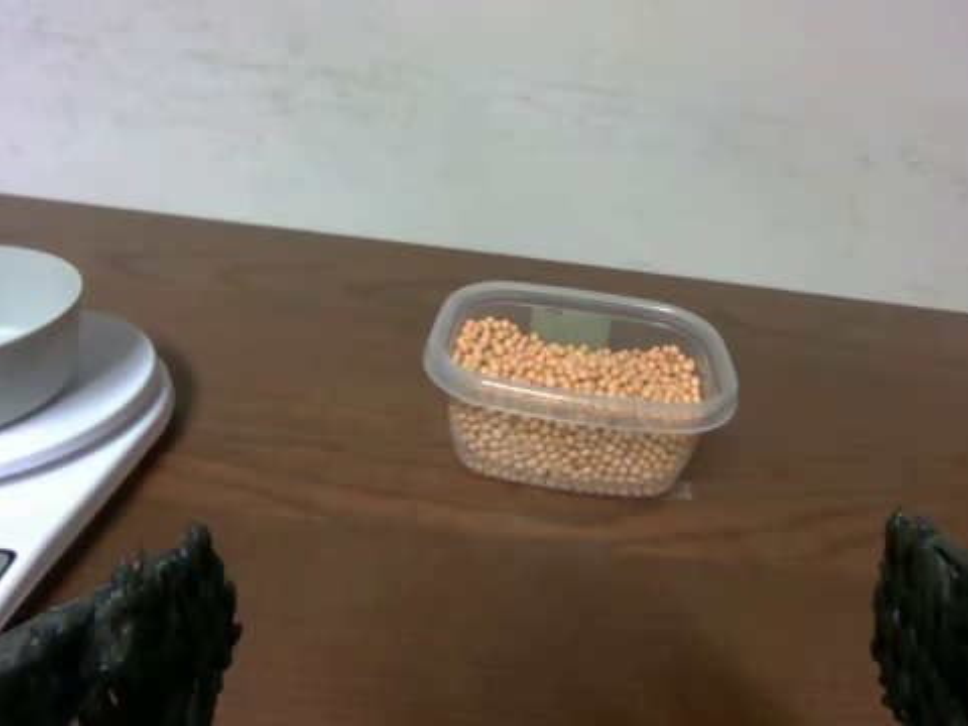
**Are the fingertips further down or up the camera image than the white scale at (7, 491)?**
down

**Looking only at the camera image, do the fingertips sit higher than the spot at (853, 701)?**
yes

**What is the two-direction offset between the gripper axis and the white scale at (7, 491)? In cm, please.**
left by 23, down by 10

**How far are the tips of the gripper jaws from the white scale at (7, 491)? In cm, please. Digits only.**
29

